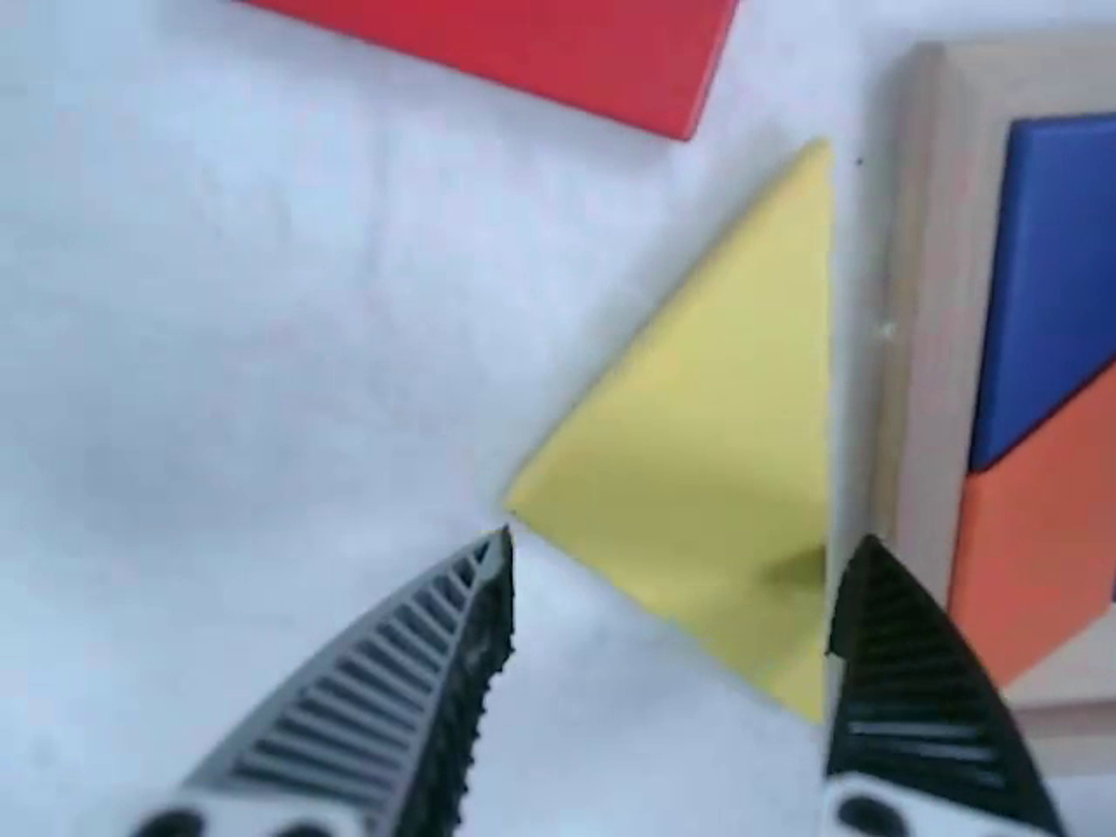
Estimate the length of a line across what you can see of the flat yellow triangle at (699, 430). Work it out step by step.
True size ≈ 4.4 cm
Endpoints: (554, 429), (829, 432)
Apparent size = √((829 − 554)² + (432 − 429)²) = 275 px
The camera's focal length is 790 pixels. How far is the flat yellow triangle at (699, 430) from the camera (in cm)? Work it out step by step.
Depth = focal length × true size / apparent size = 790 × 4.4 / 275 = 12.6 cm
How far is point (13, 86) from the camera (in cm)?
11.0
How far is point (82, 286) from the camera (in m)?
0.120
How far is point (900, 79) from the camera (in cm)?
10.8
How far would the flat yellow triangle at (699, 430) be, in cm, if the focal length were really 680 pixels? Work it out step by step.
Depth = focal length × true size / apparent size = 680 × 4.4 / 275 = 10.9 cm
